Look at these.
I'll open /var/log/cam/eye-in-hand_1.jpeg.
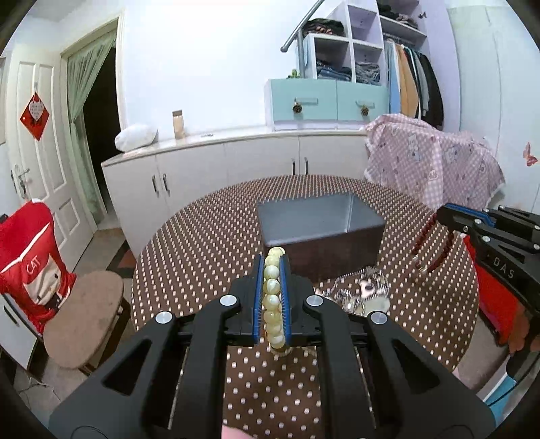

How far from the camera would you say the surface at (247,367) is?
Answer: around 5.6 inches
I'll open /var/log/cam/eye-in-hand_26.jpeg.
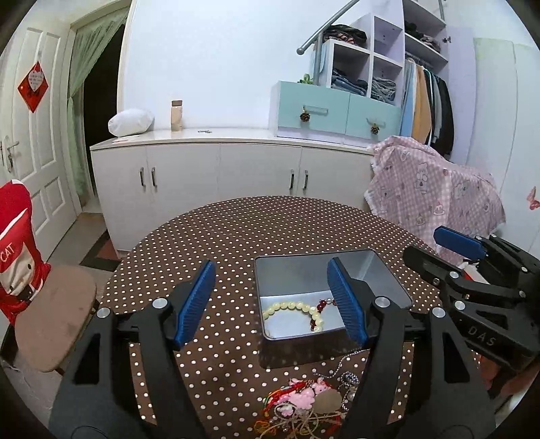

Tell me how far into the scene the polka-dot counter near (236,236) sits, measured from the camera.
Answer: around 13.4 inches
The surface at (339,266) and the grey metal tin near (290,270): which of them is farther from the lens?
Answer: the grey metal tin near (290,270)
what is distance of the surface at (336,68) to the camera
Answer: around 45.5 inches
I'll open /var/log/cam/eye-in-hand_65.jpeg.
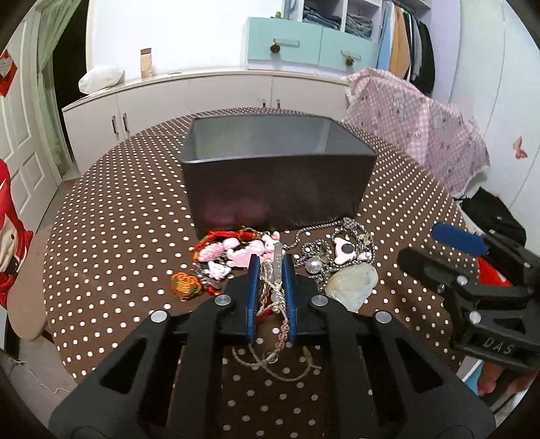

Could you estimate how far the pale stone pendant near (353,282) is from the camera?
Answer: around 4.9 inches
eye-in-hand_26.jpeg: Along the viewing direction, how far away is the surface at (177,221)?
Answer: around 14.2 inches
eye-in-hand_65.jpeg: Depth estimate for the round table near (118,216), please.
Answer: around 6.4 inches
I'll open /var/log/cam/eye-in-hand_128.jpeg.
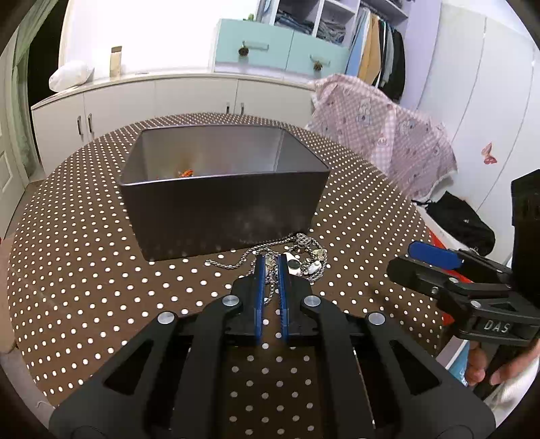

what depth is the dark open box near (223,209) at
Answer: around 5.1 inches
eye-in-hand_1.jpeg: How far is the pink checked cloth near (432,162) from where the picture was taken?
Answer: around 25.6 inches
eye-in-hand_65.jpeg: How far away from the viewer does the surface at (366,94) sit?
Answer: around 34.0 inches
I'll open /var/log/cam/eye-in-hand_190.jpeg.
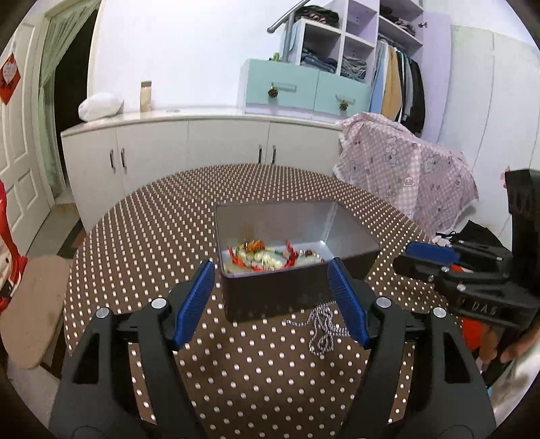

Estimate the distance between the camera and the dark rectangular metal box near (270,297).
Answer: around 6.0 inches
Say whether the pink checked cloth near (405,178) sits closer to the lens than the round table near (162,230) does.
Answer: no
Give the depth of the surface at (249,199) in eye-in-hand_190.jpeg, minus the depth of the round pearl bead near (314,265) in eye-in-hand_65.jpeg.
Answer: 8.5 inches
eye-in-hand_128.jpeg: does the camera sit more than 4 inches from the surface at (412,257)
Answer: yes
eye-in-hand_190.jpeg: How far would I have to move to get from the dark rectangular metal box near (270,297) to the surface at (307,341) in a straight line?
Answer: around 2.2 inches
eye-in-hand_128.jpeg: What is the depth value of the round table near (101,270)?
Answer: around 4.4 inches
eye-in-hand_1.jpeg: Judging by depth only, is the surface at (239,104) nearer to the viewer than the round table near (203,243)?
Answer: no
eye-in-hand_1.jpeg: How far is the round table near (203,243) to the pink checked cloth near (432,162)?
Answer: around 34.3 inches
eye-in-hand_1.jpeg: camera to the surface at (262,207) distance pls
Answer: around 10.7 inches
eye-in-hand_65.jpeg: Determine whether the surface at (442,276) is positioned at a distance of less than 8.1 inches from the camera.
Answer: yes
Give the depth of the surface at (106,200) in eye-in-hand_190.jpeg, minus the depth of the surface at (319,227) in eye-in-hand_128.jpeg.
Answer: 26.8 inches
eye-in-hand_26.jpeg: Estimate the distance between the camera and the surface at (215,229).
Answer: around 13.9 inches
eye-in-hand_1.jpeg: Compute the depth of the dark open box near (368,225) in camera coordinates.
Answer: around 8.4 inches
